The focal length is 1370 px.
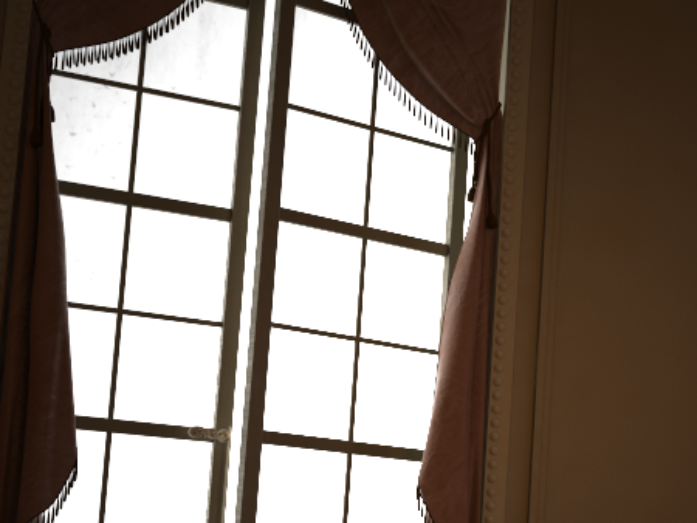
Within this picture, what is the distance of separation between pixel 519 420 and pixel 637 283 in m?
0.53

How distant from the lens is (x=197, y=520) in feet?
12.3

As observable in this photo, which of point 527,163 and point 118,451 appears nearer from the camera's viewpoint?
point 118,451

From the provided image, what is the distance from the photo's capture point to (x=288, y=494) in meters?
3.75

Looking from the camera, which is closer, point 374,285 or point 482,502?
point 482,502

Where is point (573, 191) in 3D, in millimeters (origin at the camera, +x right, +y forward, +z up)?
(648, 3962, 203)

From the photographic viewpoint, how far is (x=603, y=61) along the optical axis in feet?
13.3

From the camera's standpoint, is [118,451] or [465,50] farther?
[465,50]

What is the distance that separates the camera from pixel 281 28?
3957mm

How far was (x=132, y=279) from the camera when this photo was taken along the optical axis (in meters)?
3.81

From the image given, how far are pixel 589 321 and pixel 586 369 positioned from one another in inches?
5.5

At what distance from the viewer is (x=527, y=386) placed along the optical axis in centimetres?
382

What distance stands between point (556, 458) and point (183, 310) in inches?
43.8

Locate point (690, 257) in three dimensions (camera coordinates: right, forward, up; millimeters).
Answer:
(984, 3926, 15)

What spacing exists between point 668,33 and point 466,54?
0.61 metres

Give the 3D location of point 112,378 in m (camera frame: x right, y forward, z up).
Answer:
(-0.63, 3.74, -0.32)

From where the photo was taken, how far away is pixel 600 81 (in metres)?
4.04

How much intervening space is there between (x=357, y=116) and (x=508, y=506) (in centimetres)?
121

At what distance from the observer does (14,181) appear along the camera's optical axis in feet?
11.5

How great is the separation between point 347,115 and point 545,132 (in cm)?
57

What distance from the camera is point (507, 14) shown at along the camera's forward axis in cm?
416
